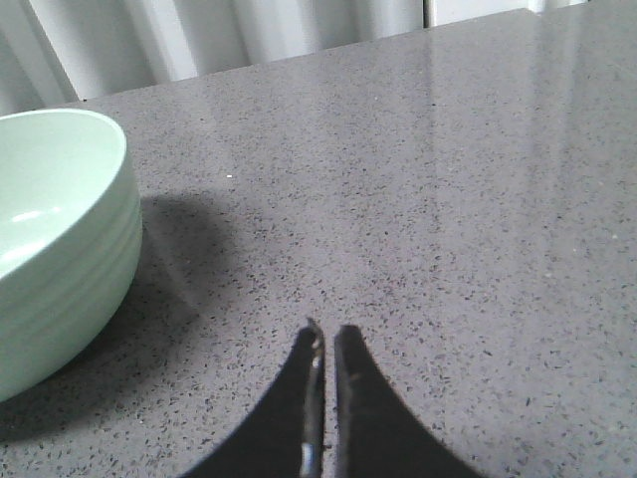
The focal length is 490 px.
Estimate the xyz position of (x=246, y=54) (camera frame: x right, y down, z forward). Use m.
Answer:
(-0.095, -0.217, 0.609)

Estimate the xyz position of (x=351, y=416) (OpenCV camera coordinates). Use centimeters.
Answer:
(0.5, 2.9, 7.6)

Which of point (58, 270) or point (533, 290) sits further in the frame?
point (533, 290)

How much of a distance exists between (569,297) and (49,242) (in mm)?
242

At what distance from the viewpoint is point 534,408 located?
208mm

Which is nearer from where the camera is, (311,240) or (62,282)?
(62,282)

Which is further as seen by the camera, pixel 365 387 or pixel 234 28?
pixel 234 28

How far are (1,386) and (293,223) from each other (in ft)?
0.61

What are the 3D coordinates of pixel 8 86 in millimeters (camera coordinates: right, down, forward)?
(-382, -173, 597)

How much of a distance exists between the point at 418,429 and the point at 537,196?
0.904 feet

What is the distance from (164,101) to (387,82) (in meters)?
0.25

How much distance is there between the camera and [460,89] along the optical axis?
1.477 ft

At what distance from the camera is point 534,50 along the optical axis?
487 millimetres

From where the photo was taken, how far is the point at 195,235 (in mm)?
344

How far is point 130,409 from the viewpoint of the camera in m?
0.24

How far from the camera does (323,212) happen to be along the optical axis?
33.9 cm

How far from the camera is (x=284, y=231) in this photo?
0.33 meters

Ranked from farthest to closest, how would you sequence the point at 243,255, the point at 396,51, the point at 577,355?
the point at 396,51
the point at 243,255
the point at 577,355

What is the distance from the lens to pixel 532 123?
0.38m

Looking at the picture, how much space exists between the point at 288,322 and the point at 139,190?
211 millimetres

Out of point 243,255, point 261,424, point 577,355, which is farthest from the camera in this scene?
point 243,255

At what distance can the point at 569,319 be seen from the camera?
23.9 centimetres

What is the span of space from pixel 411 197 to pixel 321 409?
26.4cm
